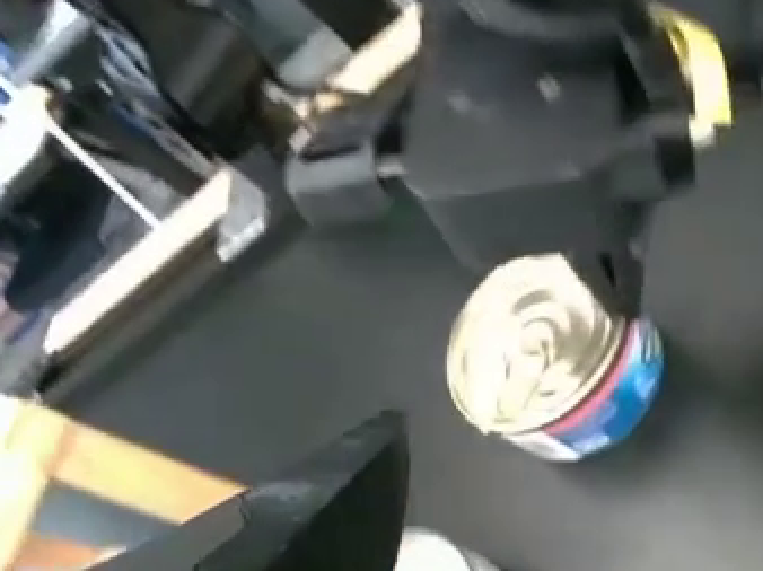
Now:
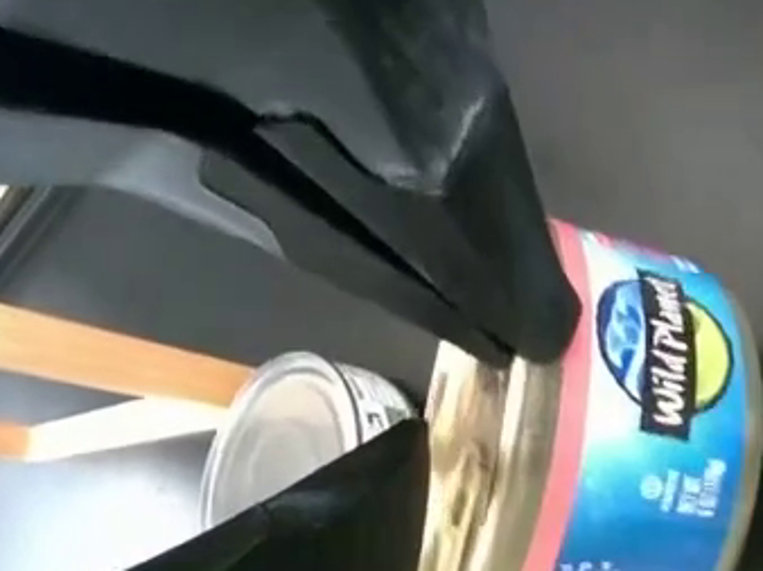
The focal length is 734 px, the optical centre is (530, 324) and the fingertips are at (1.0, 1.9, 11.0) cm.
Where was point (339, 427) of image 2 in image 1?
out of view
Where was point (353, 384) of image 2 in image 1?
[475, 568]
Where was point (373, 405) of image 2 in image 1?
out of view
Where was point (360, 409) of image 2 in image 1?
out of view
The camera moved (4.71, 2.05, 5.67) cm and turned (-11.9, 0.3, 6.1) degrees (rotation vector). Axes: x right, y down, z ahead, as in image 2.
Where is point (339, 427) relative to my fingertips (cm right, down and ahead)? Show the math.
Same point in image 1: out of view, so can't triangulate
Depth ≈ 21.7 cm
Right of the camera = (x - centre x) * depth / focal length = (339 - 530) * 21.7 / 734 = -5.6 cm
Down from the camera = (y - centre y) * depth / focal length = (427 - 324) * 21.7 / 734 = 3.0 cm
Offset = (right, down, depth) - fingertips = (-5.6, 3.0, 21.7) - (1.0, 1.9, 11.0) = (-6.6, 1.1, 10.7) cm
If I closed now, would that point be between the fingertips? no
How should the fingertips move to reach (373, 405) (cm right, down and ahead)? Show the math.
Same point in image 1: out of view, so can't triangulate
Depth ≈ 22.4 cm
Right of the camera = (x - centre x) * depth / focal length = (373 - 530) * 22.4 / 734 = -4.8 cm
Down from the camera = (y - centre y) * depth / focal length = (405 - 324) * 22.4 / 734 = 2.5 cm
Offset = (right, down, depth) - fingertips = (-4.8, 2.5, 22.4) - (1.0, 1.9, 11.0) = (-5.8, 0.6, 11.4) cm
If I closed now, would that point be between the fingertips? no
